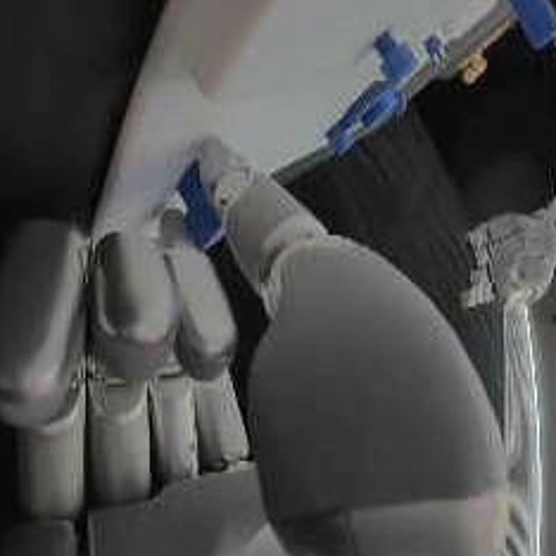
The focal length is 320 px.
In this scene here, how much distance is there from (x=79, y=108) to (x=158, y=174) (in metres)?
0.04

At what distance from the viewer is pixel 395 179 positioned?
1589mm

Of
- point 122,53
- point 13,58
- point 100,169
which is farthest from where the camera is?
point 100,169

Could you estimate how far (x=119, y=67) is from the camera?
6.2 centimetres

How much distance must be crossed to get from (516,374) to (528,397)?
0.24 m

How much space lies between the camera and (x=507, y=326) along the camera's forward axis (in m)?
2.55

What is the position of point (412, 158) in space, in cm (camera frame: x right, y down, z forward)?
(86.2, -61.0, 191.4)

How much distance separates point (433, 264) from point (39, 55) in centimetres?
181.6

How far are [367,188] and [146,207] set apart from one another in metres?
1.31

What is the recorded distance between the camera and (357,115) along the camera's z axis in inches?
9.95

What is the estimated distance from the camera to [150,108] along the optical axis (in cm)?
7.1

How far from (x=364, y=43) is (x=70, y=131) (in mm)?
97

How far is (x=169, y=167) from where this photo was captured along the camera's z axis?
11.0 cm

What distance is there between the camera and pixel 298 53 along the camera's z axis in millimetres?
75

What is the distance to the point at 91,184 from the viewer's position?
9.2cm

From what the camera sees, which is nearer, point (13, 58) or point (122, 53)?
point (13, 58)

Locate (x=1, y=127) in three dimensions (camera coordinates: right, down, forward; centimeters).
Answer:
(-5.6, -2.5, 4.7)

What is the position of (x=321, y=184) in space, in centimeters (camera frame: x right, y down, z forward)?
(15.5, -26.2, 110.0)

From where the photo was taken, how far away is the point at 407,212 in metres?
1.57

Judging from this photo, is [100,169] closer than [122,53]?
No

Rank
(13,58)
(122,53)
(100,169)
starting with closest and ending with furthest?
(13,58), (122,53), (100,169)
